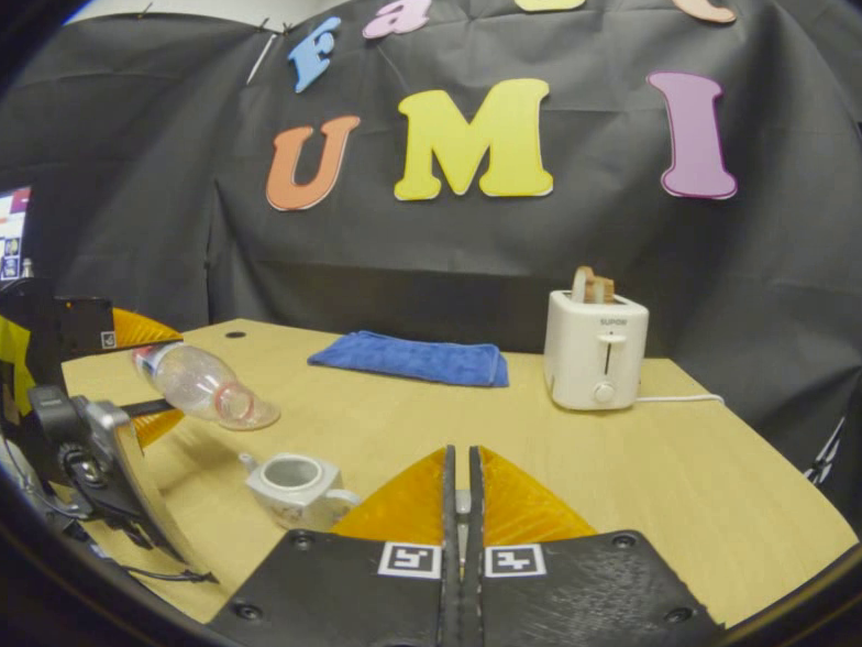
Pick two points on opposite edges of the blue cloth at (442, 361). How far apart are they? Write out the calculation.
Actual span ~ 35.3 cm
Edges: (325, 349), (506, 368)
Span in pixels = sqrt((506 - 325)**2 + (368 - 349)**2) = 182 px
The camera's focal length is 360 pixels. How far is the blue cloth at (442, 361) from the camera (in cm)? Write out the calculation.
Distance = focal length * actual span / span in pixels = 360 * 35.3 / 182 = 69.8 cm
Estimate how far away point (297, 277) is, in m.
0.96
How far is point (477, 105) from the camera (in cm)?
67.5
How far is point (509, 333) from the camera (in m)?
0.77
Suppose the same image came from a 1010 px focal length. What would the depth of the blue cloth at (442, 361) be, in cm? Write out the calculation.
Distance = focal length * actual span / span in pixels = 1010 * 35.3 / 182 = 195.9 cm
